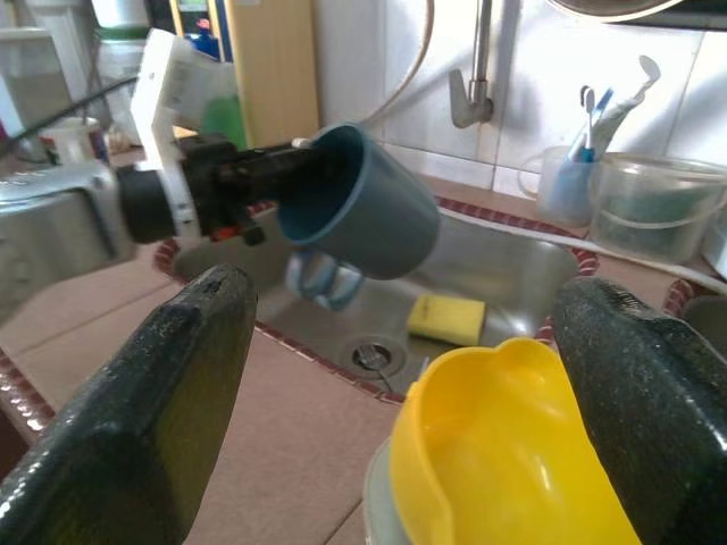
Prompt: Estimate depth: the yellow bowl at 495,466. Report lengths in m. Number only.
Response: 0.213

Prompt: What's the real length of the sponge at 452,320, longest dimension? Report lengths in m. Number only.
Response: 0.096

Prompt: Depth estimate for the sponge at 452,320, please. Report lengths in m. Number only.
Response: 0.606

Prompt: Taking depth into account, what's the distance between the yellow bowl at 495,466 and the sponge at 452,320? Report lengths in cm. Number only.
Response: 39.8

